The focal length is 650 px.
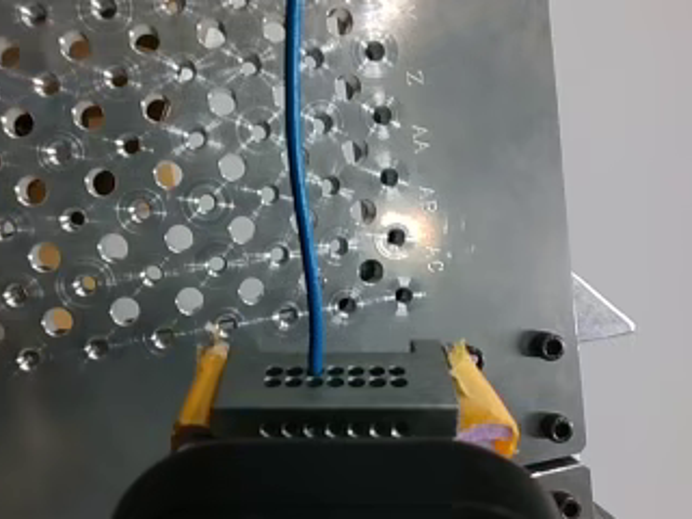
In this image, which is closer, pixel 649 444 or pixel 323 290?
pixel 323 290

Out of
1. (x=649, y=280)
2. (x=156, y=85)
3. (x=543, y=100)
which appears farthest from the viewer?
(x=649, y=280)

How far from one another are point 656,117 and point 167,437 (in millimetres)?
215

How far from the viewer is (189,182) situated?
20.2 centimetres

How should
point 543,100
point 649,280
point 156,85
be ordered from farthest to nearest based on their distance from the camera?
point 649,280, point 543,100, point 156,85

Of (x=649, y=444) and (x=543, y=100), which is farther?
(x=649, y=444)

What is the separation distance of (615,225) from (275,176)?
0.136m

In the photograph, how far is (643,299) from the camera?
0.260 m

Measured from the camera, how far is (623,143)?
0.255 meters

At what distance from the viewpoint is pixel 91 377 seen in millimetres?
201

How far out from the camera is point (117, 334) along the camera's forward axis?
201mm

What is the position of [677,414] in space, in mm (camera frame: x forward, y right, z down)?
(270, 136, 63)

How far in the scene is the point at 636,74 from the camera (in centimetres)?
25.5

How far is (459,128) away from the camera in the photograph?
0.719ft

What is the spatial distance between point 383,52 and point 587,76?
8.7 cm

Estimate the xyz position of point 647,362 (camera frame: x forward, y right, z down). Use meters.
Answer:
(0.263, 0.120, 0.041)

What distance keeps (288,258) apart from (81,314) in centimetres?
6.7

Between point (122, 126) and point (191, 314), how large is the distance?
0.201ft

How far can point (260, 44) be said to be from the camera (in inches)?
8.01

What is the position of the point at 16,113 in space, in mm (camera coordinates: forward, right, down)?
(192, -98, -43)

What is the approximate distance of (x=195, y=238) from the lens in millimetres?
204

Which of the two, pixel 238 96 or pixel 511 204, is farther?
pixel 511 204
